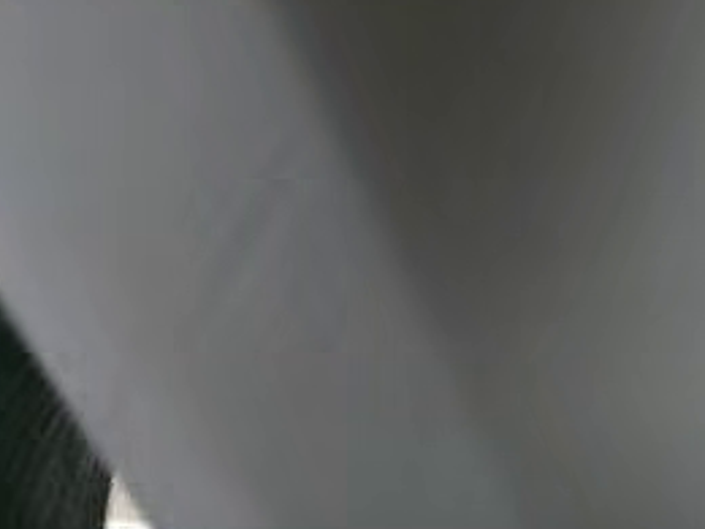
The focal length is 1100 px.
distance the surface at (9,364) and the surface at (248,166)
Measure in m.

Just about 0.028 meters.

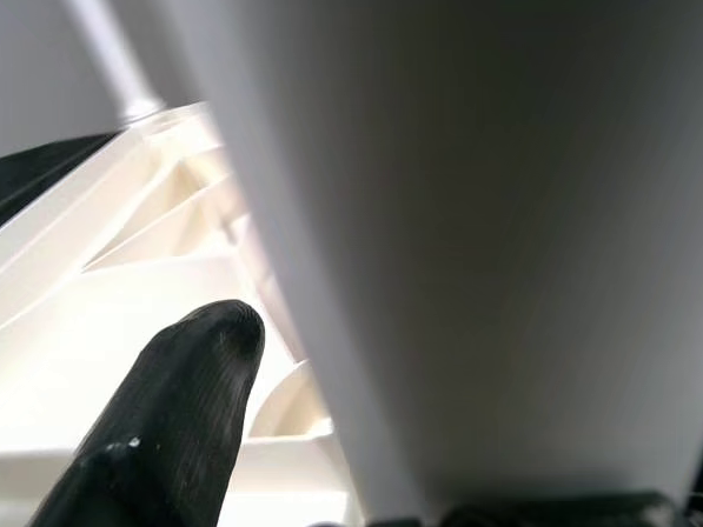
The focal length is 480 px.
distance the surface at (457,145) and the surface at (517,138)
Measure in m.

Just about 0.005 meters.

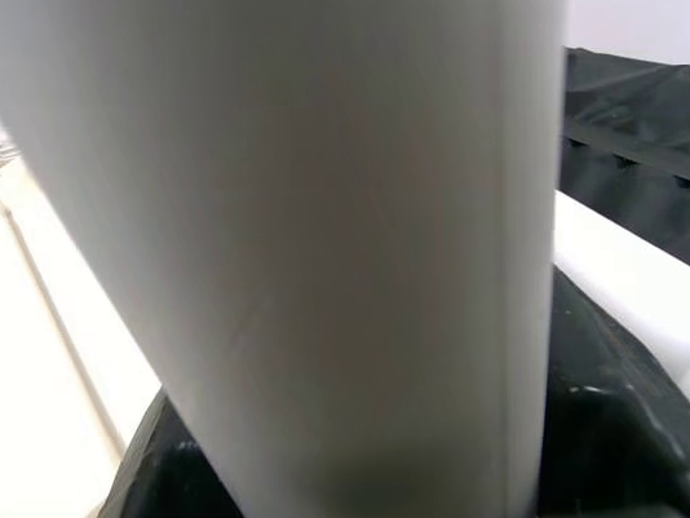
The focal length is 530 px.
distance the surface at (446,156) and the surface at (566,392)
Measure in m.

Just about 0.033 meters.

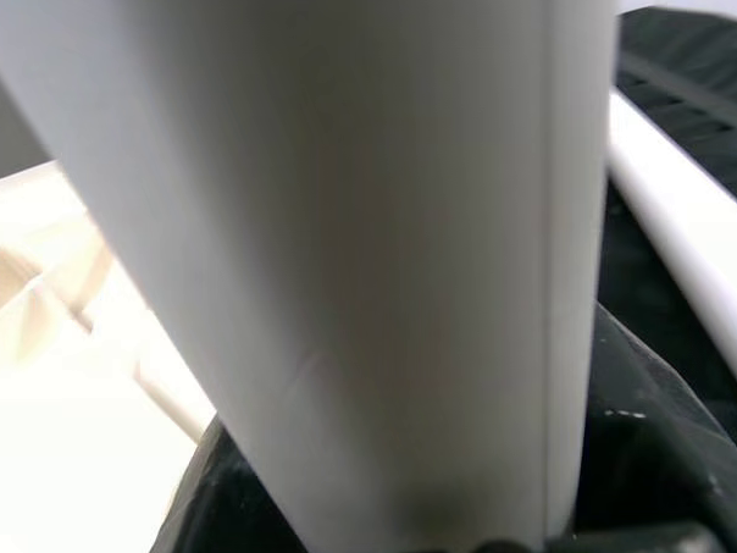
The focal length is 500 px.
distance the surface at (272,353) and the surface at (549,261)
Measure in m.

Just about 0.032 meters.

